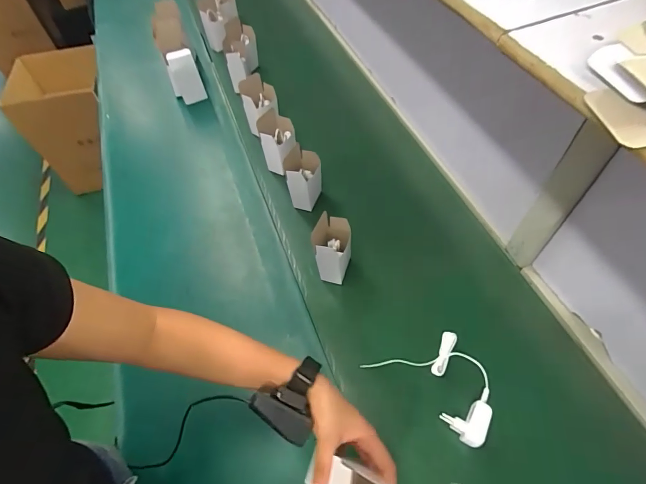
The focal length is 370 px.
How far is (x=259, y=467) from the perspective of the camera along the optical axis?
52.9 cm

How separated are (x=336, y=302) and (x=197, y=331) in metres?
0.365

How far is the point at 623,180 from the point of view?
0.448 metres

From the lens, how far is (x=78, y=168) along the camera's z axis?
5.851 feet

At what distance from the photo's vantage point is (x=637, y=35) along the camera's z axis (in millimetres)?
293

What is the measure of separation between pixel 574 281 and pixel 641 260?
0.648 feet

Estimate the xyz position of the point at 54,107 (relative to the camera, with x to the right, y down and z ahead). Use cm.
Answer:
(-117.6, -58.8, 163.2)

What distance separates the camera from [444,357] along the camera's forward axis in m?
0.606

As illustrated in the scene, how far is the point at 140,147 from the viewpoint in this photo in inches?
41.76

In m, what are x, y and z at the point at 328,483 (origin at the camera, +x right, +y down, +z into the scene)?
(0.005, 0.246, 0.374)

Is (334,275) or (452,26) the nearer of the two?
(334,275)

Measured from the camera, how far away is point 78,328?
337 millimetres

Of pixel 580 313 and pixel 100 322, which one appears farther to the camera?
pixel 580 313

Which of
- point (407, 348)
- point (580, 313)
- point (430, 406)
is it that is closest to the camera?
point (430, 406)

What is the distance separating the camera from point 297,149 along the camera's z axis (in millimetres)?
754

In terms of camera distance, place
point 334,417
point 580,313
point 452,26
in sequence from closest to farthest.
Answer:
point 334,417
point 580,313
point 452,26

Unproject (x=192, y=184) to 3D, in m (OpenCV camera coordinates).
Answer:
(-0.362, -0.160, 1.036)

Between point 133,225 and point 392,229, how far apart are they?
780 mm

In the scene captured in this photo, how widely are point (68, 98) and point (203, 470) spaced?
176.0cm

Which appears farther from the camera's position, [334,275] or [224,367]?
[334,275]

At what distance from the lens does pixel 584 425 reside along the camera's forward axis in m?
0.635

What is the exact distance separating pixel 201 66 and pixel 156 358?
3.518ft

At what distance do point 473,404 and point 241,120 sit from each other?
90.0cm
